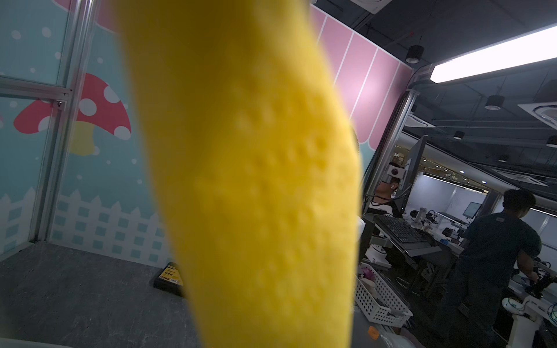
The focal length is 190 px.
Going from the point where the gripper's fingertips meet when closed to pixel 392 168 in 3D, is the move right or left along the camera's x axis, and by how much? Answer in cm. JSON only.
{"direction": "right", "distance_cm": 42.3}

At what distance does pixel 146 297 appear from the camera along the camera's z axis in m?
0.556

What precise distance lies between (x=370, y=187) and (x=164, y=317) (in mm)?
762

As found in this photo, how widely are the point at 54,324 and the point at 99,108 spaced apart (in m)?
0.521

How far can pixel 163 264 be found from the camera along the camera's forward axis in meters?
0.714

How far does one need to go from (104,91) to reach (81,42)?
12.1 centimetres

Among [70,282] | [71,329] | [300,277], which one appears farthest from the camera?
[70,282]

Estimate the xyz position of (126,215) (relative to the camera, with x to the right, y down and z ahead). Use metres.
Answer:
(-0.531, 0.152, 0.662)

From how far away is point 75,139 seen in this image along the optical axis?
23.46 inches

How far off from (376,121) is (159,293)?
0.900 m

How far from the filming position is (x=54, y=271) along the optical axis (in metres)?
0.527

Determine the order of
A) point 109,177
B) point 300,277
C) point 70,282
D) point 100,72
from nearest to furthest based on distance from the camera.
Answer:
1. point 300,277
2. point 70,282
3. point 100,72
4. point 109,177

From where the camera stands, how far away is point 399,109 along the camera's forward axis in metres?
0.724

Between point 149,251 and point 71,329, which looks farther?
point 149,251

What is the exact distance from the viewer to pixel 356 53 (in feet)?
2.201

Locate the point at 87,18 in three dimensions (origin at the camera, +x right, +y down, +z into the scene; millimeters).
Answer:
(-534, -383, 531)

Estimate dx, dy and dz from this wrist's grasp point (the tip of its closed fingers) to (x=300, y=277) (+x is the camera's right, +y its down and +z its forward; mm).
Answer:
(7, -14, -24)

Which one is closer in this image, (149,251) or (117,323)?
(117,323)

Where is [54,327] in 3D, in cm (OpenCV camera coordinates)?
(-49.7, 32.5, 42.6)

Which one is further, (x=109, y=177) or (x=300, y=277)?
(x=109, y=177)

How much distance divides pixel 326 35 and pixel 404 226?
2.493 ft

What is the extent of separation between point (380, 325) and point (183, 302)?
76.9 centimetres

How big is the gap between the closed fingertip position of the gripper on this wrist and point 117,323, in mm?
631

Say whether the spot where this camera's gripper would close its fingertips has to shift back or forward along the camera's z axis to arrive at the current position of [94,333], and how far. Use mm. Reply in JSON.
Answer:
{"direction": "forward", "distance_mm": 346}

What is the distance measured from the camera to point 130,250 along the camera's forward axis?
0.686 m

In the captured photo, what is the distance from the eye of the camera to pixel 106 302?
50.8cm

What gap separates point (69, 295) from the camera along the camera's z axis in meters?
0.491
